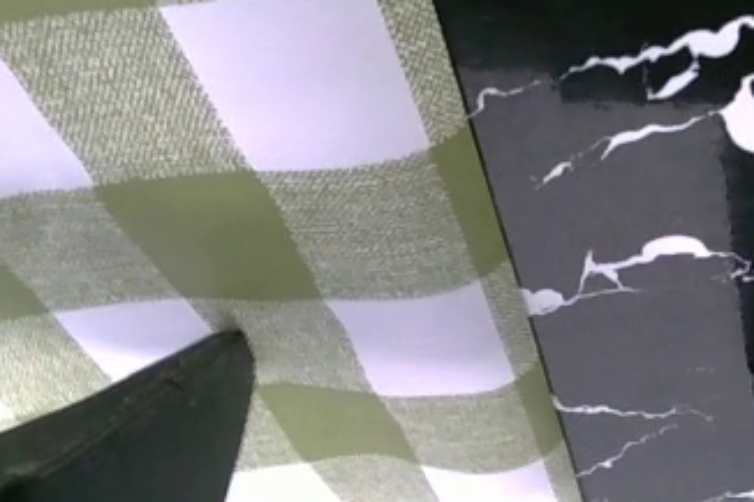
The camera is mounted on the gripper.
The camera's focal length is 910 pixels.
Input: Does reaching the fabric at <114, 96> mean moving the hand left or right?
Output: Pretty sure it's left.
